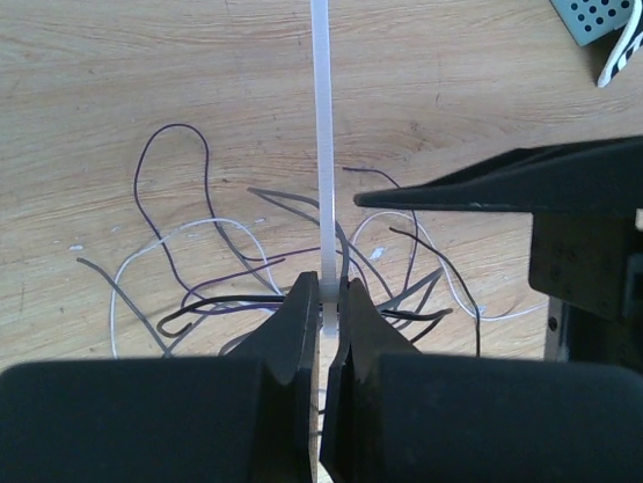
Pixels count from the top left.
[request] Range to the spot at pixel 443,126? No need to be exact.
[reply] 44 centimeters
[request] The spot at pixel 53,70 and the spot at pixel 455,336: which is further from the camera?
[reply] The spot at pixel 455,336
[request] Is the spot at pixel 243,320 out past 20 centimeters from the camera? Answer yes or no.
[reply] Yes
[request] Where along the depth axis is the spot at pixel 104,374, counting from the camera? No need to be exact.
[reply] 3 centimeters
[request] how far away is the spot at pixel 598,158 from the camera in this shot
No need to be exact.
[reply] 12 centimeters
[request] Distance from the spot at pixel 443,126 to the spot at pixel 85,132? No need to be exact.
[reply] 31 centimeters
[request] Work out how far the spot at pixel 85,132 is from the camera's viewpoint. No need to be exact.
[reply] 33 centimeters
